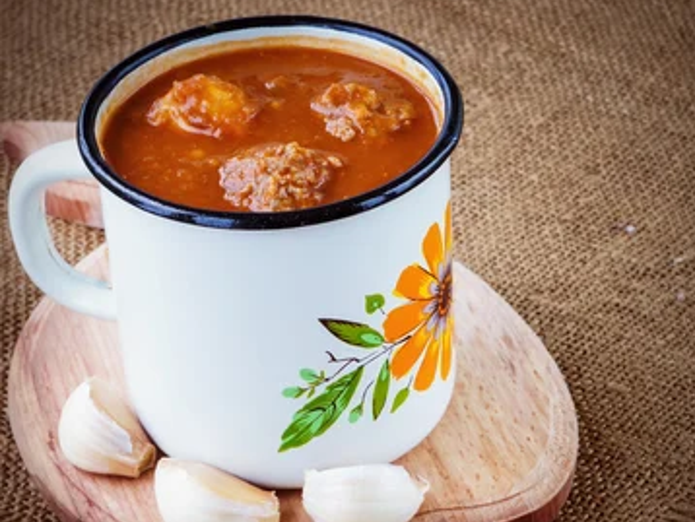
Q: What's the depth of the meat chunk in soup @ (278, 177) in this frame?
[1] 26 cm
[2] 13 cm
[3] 104 cm
[4] 52 cm
A: 4
Q: What distance is the blue mug rim @ (268, 216) from the camera at?
[1] 235 cm
[2] 50 cm
[3] 109 cm
[4] 23 cm
A: 2
Q: The garlic clove @ (212, 505): less than 30 cm from camera?
[1] Yes
[2] No
A: 2
Q: Give the 3D distance separating the garlic clove @ (212, 505) and the meat chunk in soup @ (278, 177).
[1] 8 cm
[2] 15 cm
A: 1
Q: Depth of the white enamel mug @ (266, 286) from the viewer?
[1] 199 cm
[2] 102 cm
[3] 52 cm
A: 3
Q: Distance of the spot at (245, 117) from the lens?
[1] 54 cm
[2] 472 cm
[3] 230 cm
[4] 112 cm
A: 1
Q: So how far is the blue mug rim @ (268, 216) from the white enamel mug @ (266, 286)? No need to be exact.
A: 2 cm
